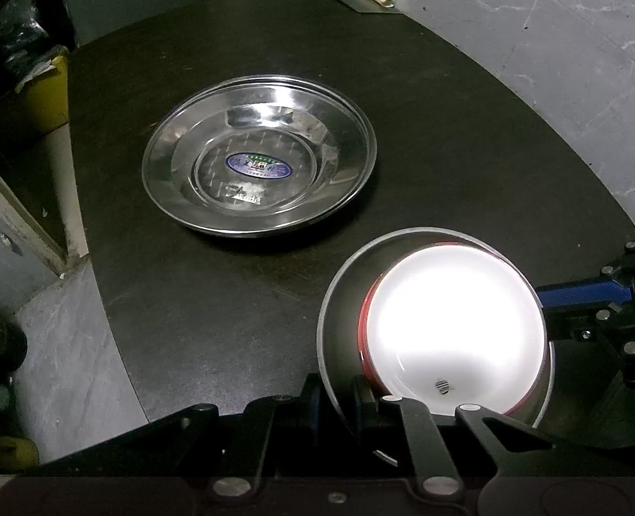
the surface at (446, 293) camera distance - 6.3 inches
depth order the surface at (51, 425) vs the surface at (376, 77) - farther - The surface at (51, 425)
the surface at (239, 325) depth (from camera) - 8.3 inches
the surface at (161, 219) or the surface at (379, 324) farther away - The surface at (161, 219)
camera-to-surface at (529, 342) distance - 5.7 inches
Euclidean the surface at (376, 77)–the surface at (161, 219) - 10.4 inches
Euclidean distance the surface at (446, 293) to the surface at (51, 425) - 46.5 inches
